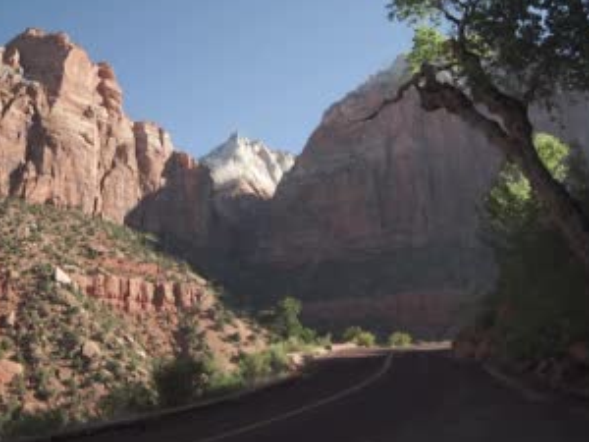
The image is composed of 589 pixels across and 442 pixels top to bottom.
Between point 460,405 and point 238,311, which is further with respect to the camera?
point 238,311

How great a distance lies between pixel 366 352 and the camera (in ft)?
141

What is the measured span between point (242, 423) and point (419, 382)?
824 centimetres

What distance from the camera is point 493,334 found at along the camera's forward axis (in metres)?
26.4

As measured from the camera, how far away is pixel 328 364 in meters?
30.5

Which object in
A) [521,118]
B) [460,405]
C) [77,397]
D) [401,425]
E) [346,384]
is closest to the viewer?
[401,425]

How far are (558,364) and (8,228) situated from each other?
52645mm

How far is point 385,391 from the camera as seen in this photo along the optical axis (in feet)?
46.8

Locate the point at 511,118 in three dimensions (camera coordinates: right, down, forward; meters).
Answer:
(5.16, -2.50, 13.11)

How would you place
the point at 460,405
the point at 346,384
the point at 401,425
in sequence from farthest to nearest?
the point at 346,384 > the point at 460,405 > the point at 401,425

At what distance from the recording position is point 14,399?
29863 mm

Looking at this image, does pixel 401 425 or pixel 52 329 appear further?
pixel 52 329

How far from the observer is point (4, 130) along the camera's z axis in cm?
6872

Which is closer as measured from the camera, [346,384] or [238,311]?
[346,384]

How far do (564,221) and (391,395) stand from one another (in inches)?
223

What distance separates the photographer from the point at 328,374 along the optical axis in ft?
74.2

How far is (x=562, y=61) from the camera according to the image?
12841 mm

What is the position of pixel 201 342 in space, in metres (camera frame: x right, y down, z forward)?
(-9.24, 11.66, 50.30)

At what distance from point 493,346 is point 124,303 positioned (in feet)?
122

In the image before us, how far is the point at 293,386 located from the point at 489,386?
687 centimetres

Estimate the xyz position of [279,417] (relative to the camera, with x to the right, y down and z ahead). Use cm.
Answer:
(-35, 378, 1036)

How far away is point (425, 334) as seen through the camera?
248 ft

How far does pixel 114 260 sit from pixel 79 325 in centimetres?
1790
